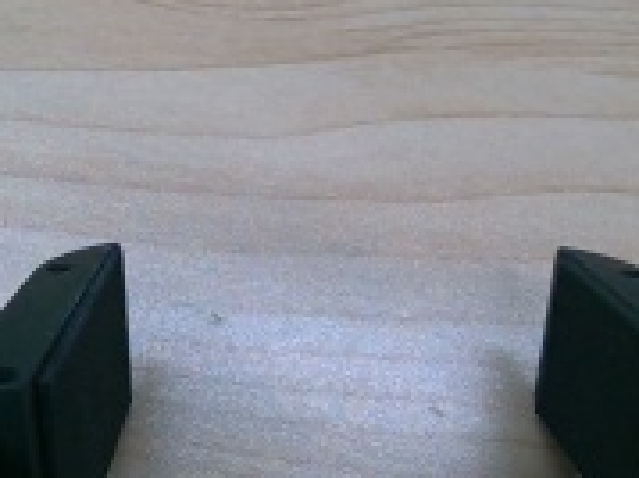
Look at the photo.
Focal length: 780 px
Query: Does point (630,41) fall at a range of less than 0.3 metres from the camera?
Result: yes
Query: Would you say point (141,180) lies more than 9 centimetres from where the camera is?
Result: yes
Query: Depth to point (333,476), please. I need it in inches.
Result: 3.9 inches
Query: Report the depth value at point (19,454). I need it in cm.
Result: 6.0 centimetres
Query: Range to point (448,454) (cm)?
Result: 10.2 centimetres
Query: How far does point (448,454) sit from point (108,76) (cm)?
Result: 8.4 centimetres
